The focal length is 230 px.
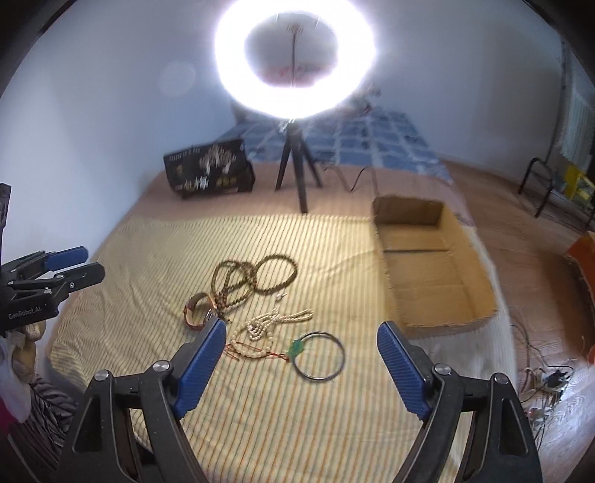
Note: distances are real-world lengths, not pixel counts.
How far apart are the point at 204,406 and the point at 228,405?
0.036 meters

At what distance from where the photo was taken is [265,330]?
317 mm

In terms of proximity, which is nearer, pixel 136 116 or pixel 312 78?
pixel 312 78

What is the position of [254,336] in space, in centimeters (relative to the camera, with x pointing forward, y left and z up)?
(31.2, 6.3, -11.3)

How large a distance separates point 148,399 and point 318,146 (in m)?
0.867

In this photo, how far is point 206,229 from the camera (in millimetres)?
475

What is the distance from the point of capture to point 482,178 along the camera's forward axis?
1.242 meters

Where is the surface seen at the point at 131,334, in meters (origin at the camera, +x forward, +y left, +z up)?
(0.316, 0.301, -0.137)

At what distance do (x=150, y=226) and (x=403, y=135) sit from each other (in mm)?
1080

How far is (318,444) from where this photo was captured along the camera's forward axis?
0.683 feet

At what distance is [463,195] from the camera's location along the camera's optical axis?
3.550ft

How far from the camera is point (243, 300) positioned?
1.153 ft

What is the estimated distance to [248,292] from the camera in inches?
13.88

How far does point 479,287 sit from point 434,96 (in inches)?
62.50

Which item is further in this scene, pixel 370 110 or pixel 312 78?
pixel 370 110

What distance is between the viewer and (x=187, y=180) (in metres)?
0.523

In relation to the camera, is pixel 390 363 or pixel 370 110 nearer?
pixel 390 363

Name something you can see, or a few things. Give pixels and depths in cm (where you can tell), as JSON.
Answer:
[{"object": "ring", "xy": [321, 356]}, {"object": "open cardboard box", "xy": [427, 260], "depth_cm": 37.0}]
